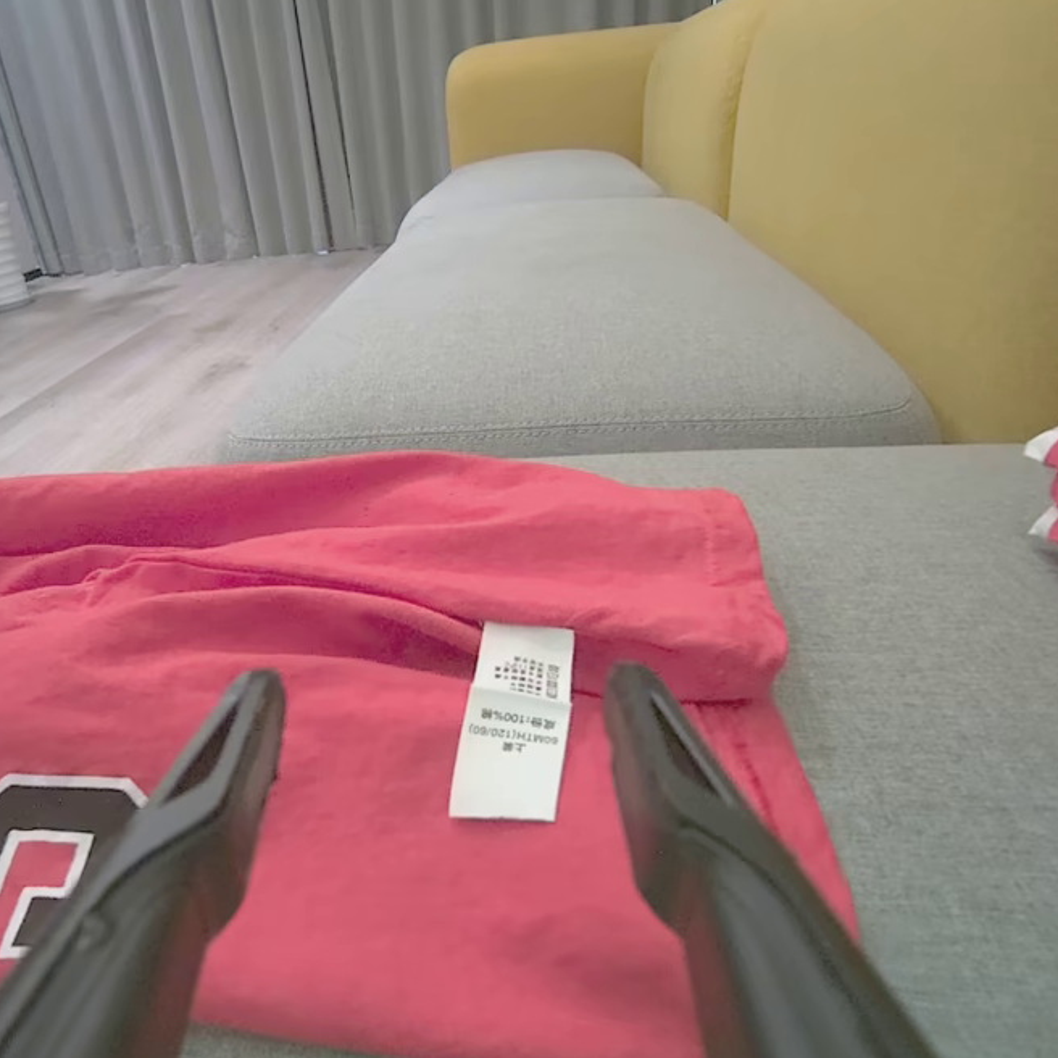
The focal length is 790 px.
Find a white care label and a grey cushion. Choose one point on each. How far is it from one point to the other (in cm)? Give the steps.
White care label: at (515, 720), depth ≈ 19.2 cm
Grey cushion: at (565, 328), depth ≈ 64.2 cm
Offset in the image plane ≈ 27.9 cm
Depth offset = 64.2 - 19.2 = 45.0 cm
Distance = sqrt(offset in the image plane^2 + depth offset^2) = sqrt(27.9^2 + 45.0^2) = 52.9 cm
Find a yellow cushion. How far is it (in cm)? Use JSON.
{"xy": [700, 58], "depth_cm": 151.3}
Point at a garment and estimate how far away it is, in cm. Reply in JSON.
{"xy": [442, 937], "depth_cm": 16.3}
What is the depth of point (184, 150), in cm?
330.3
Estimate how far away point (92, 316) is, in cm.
269.7
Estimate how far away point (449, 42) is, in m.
3.01
